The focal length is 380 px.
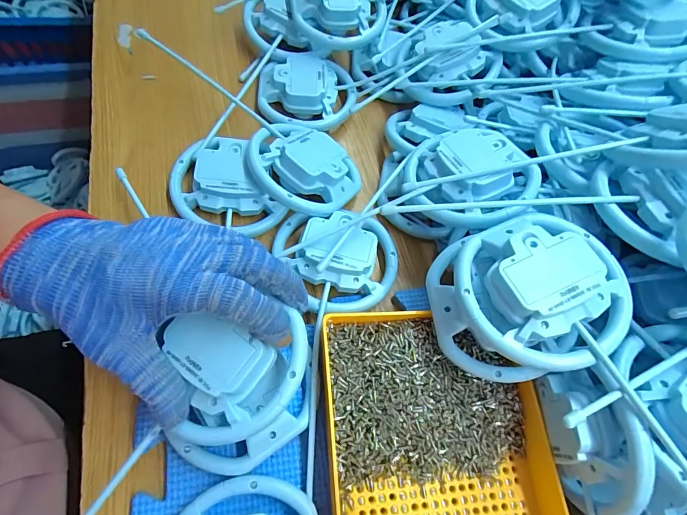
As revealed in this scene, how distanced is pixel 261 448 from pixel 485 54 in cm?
40.6

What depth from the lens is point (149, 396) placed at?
0.672ft

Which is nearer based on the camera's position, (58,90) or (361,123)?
(361,123)

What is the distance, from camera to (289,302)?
239mm

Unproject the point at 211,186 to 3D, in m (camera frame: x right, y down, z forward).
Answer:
(-0.108, -0.058, 0.312)

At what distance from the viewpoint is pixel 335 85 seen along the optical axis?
0.398m

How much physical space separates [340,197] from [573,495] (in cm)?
27.4

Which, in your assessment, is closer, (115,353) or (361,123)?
(115,353)

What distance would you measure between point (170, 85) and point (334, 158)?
0.638ft

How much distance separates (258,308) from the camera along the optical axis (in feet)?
0.683

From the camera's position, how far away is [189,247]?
0.216 meters

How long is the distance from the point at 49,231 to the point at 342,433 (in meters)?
0.207

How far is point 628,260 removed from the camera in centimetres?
31.1

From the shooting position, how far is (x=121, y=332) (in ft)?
0.661

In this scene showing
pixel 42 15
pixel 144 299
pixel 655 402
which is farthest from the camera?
pixel 42 15

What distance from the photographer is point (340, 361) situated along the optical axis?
263 mm

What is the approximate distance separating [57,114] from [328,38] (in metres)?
0.800

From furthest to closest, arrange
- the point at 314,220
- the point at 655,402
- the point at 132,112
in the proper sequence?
the point at 132,112, the point at 314,220, the point at 655,402

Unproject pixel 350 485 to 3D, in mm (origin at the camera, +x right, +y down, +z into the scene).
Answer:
(4, 147, 245)

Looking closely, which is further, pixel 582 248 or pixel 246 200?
pixel 246 200

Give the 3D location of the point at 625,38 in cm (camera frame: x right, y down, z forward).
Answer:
(26.3, -20.4, 35.4)

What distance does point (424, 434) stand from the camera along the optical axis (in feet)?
0.822

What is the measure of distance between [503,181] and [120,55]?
390 mm
